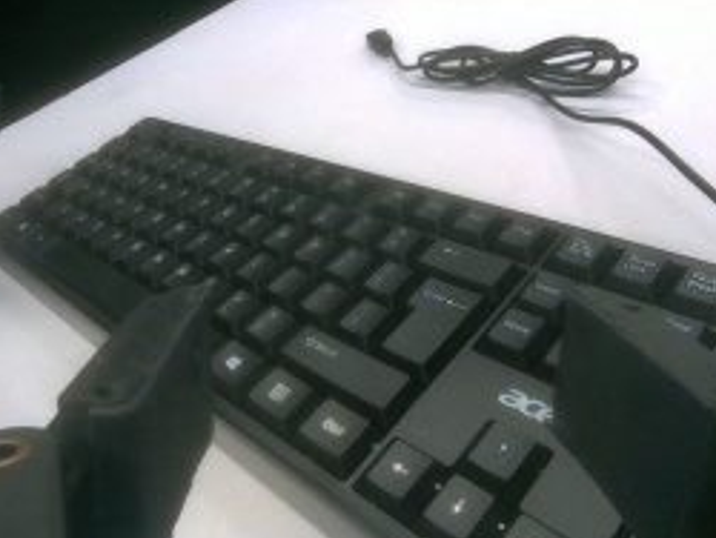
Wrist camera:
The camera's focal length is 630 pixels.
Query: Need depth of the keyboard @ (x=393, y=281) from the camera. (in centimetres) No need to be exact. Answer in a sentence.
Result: The keyboard @ (x=393, y=281) lies at roughly 22 cm from the camera.
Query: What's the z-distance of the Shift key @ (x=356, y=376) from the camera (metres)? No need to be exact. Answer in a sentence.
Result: The camera is separated from the Shift key @ (x=356, y=376) by 0.19 m.
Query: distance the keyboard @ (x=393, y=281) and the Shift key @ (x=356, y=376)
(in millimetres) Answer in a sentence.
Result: The distance separating the keyboard @ (x=393, y=281) and the Shift key @ (x=356, y=376) is roughly 41 mm.
